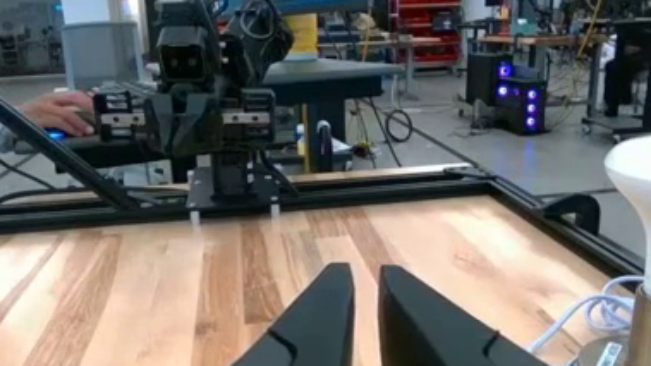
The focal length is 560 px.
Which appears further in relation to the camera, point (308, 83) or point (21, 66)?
point (21, 66)

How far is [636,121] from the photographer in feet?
16.15

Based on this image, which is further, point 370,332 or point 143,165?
point 143,165

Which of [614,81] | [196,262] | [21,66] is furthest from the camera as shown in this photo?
[21,66]

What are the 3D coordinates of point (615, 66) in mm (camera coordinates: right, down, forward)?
(2427, -975, 4706)

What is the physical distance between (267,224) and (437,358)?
66.2cm

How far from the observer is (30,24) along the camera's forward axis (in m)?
5.06

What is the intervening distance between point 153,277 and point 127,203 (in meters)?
0.19

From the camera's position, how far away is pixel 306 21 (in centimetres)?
144.3

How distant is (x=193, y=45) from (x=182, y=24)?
0.190ft

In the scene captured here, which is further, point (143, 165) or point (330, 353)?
point (143, 165)

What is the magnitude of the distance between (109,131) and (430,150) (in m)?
4.07

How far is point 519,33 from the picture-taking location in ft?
17.69

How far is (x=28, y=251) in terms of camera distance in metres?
0.66

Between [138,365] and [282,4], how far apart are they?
38.83 inches

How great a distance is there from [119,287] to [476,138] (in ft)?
15.33

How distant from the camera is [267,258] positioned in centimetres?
62.3

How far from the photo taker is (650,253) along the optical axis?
1.158 ft

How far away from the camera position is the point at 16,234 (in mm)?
715

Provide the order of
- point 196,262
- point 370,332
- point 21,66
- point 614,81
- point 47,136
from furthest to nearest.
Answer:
point 21,66 > point 614,81 > point 47,136 > point 196,262 > point 370,332

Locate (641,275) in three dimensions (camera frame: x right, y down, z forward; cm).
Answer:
(29.1, 8.6, 51.6)

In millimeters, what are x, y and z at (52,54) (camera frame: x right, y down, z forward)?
(-2563, -1207, 5164)

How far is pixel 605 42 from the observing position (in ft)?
15.38
